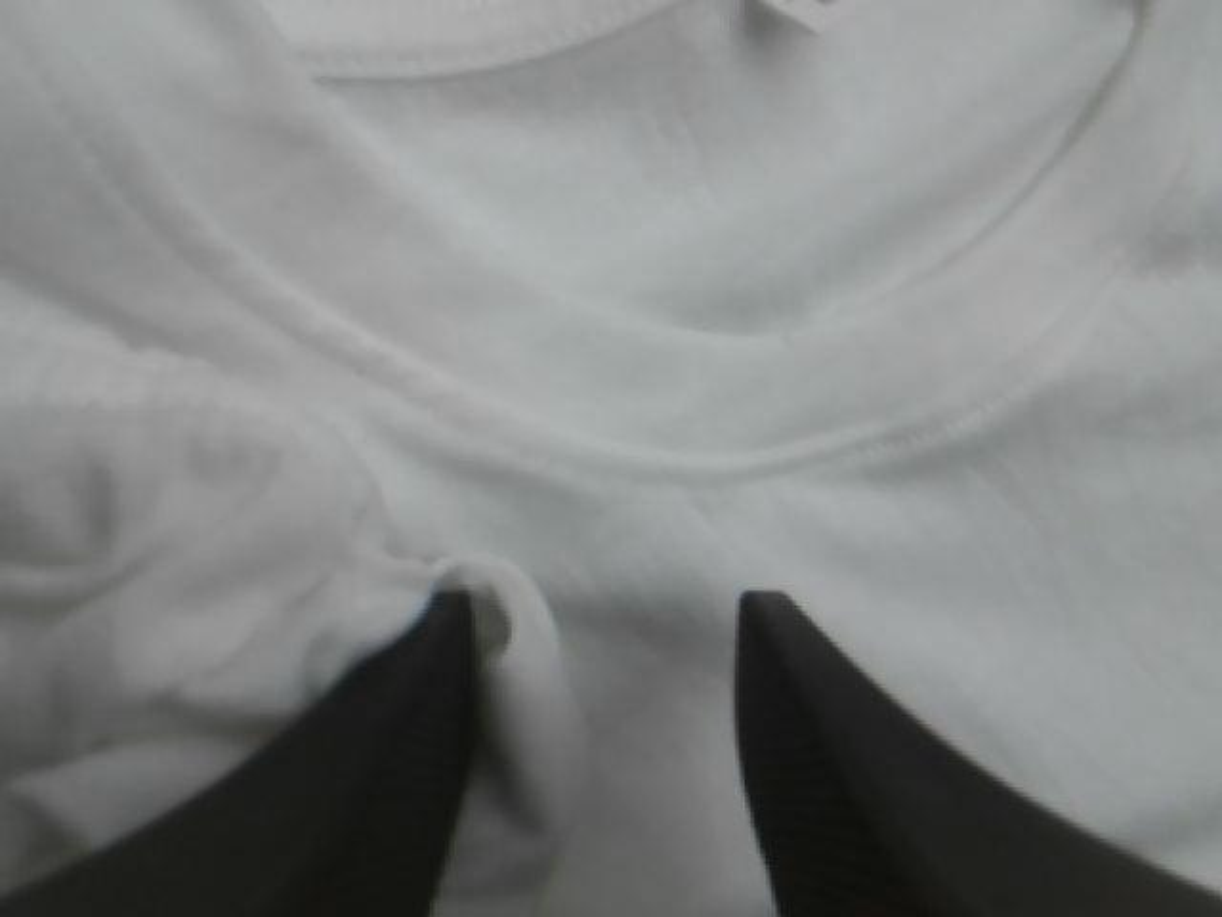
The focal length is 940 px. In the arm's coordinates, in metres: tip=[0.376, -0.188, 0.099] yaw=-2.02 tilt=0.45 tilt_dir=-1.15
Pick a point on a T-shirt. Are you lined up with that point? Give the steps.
T-shirt: at (608, 316)
Spot straight below the gripper: (590, 638)
Offset right in the image ≈ 0.006 m
Offset up in the image ≈ 0.045 m
Image right, in the arm's axes = (cos(yaw), sin(yaw)) = (cos(-2.02), sin(-2.02)) = (-0.434, -0.901)
Image up, in the arm's axes = (-sin(yaw), cos(yaw)) = (0.901, -0.434)
Move = offset right × image right + offset up × image up = 0.006 × (-0.434, -0.901) + 0.045 × (0.901, -0.434) = (0.038, -0.025) m
New position = tip + move = (0.376, -0.188) + (0.038, -0.025) = (0.414, -0.213) m
Distance to move = √(0.038² + (-0.025)²) = 0.045 m
Lined up (within 0.02 m)? 0.045 ≥ 0.02, so no
